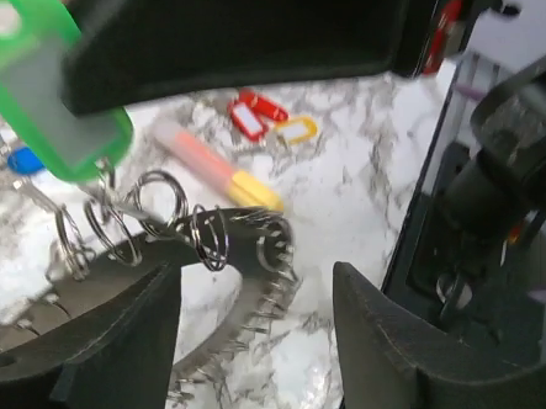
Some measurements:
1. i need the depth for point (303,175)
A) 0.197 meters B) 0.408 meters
B
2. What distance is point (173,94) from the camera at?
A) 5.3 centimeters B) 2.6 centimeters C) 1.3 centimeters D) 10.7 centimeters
D
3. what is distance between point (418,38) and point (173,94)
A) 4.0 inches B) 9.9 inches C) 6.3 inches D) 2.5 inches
D
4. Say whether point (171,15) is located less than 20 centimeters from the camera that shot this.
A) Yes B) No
A
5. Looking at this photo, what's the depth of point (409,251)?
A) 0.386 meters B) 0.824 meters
A
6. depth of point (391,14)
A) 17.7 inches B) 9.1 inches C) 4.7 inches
C
